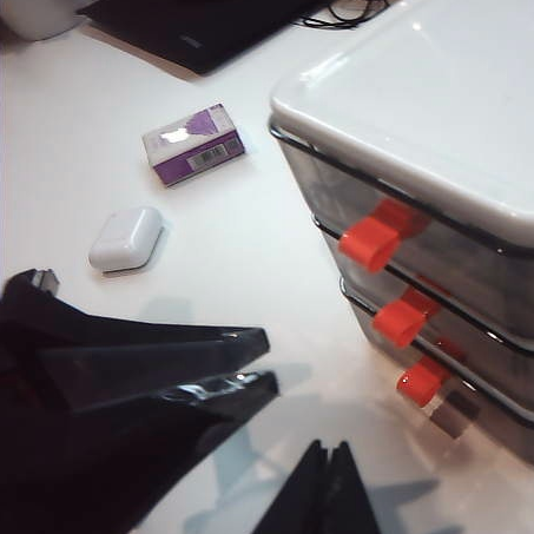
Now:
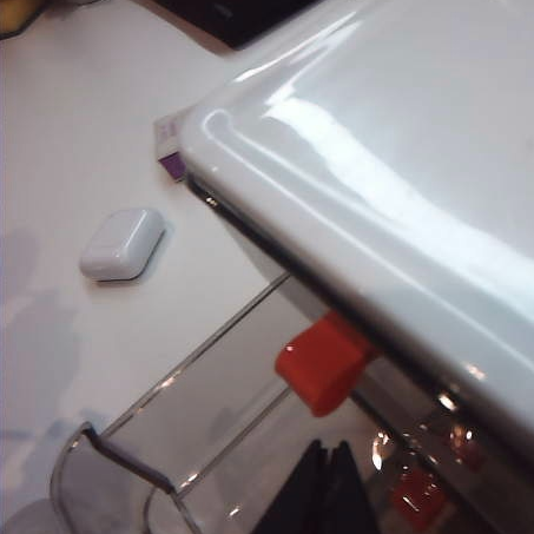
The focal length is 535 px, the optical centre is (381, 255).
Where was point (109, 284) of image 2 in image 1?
[116, 274]
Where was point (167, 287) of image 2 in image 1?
[174, 271]
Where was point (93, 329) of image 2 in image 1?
[109, 311]
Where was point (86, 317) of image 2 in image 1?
[100, 303]
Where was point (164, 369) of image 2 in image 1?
hidden
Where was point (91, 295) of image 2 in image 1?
[100, 284]
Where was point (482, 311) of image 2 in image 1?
[479, 169]
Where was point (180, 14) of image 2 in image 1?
[143, 46]
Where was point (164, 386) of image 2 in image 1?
hidden
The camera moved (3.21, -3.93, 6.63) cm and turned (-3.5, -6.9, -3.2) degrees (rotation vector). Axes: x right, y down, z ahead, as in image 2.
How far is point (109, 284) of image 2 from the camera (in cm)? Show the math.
Same point in image 1: (116, 274)
Lens distortion: small
Without the rotation = (116, 274) rotated by (3.5, 6.9, 3.2) degrees = (192, 229)
Shift in x = 192 - 109 = 83 px
Pixels from centre = 192 - 381 = -189 px
Depth = (focal length · move right - pixels from centre · move ahead) / shift = (535 · 3.21 - (-189) · 6.63) / 83 = (1717.35 - (-1253.07)) / 83 = 2970.42 / 83 = 35.8 cm
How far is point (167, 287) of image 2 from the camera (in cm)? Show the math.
Same point in image 1: (174, 271)
Lens distortion: small
Without the rotation = (174, 271) rotated by (3.5, 6.9, 3.2) degrees = (245, 229)
Shift in x = 245 - 167 = 78 px
Pixels from centre = 245 - 381 = -136 px
Depth = (focal length · move right - pixels from centre · move ahead) / shift = (535 · 3.21 - (-136) · 6.63) / 78 = (1717.35 - (-901.68)) / 78 = 2619.03 / 78 = 33.6 cm
